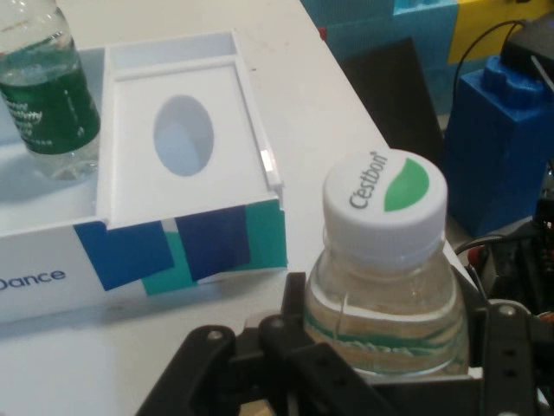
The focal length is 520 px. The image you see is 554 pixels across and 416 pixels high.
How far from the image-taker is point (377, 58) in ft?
3.871

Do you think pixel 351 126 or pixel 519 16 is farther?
pixel 519 16

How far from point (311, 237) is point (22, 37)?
9.11 inches

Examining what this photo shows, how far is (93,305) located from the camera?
339 mm

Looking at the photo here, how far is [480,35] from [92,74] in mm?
1032

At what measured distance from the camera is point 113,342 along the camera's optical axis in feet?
1.062

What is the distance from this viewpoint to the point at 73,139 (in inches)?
15.70

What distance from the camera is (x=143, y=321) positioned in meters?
0.333

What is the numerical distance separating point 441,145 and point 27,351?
3.569 ft

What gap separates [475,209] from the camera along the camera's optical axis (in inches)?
45.64

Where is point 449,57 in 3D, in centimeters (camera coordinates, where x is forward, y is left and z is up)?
(126.8, -41.3, 36.0)

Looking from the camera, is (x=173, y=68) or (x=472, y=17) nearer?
(x=173, y=68)

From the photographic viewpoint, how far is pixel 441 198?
135 mm

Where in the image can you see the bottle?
[385,278]

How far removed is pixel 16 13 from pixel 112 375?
230mm

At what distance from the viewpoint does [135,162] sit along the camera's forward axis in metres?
0.332

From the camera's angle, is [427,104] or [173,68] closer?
[173,68]

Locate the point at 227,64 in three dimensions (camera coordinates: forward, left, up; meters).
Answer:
(0.410, 0.039, 0.112)
